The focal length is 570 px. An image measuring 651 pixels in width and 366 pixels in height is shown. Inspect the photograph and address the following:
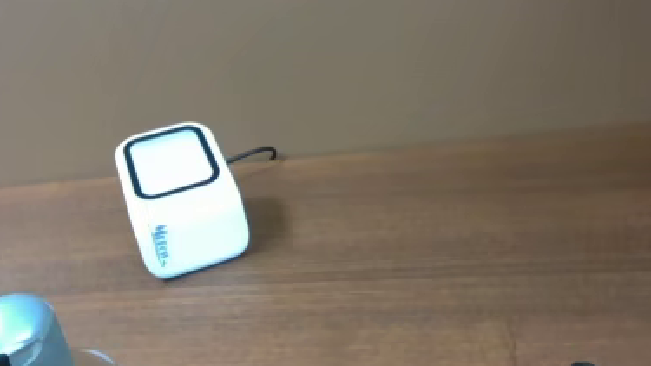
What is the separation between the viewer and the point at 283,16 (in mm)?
562

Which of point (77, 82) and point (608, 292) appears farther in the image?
point (77, 82)

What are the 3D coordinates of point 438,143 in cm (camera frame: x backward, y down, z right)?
(-61.8, -4.3, 12.1)

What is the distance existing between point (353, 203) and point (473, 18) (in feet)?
0.71

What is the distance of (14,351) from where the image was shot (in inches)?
5.91

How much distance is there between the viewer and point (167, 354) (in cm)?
37.3

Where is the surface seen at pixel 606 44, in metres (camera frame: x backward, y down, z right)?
(-0.560, -0.134, 0.271)

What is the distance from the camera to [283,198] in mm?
553

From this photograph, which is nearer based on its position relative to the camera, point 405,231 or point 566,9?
point 405,231

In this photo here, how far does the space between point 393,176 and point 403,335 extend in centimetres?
22.8

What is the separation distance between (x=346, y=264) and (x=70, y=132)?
0.39 m

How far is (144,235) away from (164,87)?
0.733 ft

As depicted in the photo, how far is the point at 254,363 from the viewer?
358 mm

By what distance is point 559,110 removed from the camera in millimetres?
594

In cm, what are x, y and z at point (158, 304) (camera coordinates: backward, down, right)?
(-42.5, 9.3, -12.8)

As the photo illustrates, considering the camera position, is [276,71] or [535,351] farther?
[276,71]

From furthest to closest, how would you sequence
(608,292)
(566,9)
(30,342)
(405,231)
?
(566,9), (405,231), (608,292), (30,342)

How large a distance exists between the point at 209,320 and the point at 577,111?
428mm

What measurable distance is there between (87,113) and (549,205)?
487 millimetres

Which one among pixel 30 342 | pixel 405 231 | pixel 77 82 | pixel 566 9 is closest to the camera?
pixel 30 342

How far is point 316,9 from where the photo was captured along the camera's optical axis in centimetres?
55.7

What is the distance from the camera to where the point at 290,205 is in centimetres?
53.7

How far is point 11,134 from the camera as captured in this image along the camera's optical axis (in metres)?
0.64
